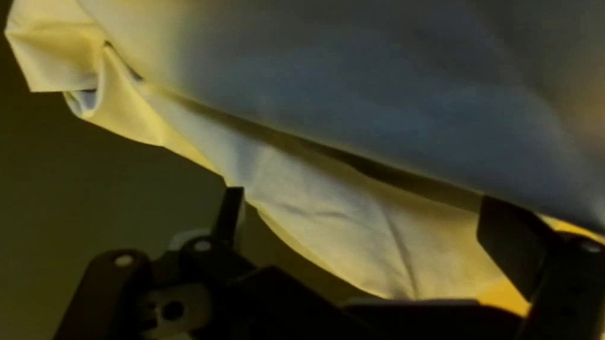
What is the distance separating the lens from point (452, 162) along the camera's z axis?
0.432 feet

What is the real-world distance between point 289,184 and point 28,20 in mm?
126

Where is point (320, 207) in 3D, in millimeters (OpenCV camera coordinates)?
(7, 14, 169)

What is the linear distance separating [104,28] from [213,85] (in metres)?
0.049

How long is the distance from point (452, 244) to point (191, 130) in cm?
11.5

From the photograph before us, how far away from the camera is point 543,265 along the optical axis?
0.413ft

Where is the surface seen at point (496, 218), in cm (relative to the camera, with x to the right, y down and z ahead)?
(6.5, 1.6, 15.2)

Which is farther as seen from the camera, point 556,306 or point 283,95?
point 283,95

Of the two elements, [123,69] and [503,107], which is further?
[123,69]

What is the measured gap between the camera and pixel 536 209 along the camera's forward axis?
0.423ft

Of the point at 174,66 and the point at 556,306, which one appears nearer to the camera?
the point at 556,306

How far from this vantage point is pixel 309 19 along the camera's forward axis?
0.444 feet

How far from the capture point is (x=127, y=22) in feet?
0.530

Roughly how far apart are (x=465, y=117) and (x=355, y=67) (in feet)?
0.117

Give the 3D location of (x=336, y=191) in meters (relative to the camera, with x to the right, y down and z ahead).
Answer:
(0.013, 0.008, 0.167)

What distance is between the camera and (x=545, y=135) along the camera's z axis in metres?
0.120

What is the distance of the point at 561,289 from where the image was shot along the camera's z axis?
9.6 centimetres

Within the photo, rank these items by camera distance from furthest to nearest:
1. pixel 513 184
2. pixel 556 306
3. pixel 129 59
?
pixel 129 59 > pixel 513 184 > pixel 556 306

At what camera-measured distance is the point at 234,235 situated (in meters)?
0.128

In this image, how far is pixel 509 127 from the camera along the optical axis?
0.402ft

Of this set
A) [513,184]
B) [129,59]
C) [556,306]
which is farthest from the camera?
[129,59]

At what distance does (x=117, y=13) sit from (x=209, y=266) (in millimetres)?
110

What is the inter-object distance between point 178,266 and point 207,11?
0.087 meters
